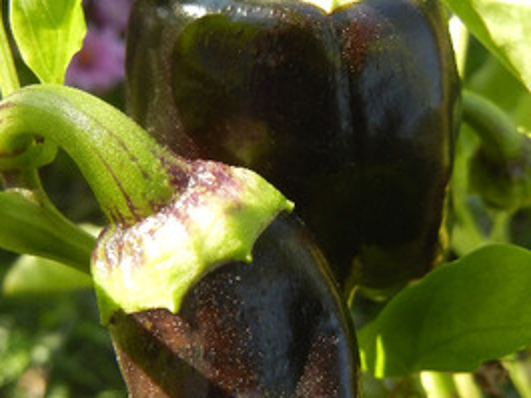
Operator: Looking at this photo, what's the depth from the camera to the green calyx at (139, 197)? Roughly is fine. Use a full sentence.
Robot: The estimated depth of the green calyx at (139, 197) from the camera is 33 centimeters.
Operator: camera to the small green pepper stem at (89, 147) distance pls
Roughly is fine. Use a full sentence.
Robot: From where the picture was taken, the small green pepper stem at (89, 147) is about 33 centimeters away.
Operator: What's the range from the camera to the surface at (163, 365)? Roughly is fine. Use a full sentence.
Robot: The z-distance from the camera to the surface at (163, 365) is 33 centimeters.
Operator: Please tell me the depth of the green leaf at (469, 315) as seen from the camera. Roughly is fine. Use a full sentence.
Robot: Looking through the camera, the green leaf at (469, 315) is about 38 centimeters away.
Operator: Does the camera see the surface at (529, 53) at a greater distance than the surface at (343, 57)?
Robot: no
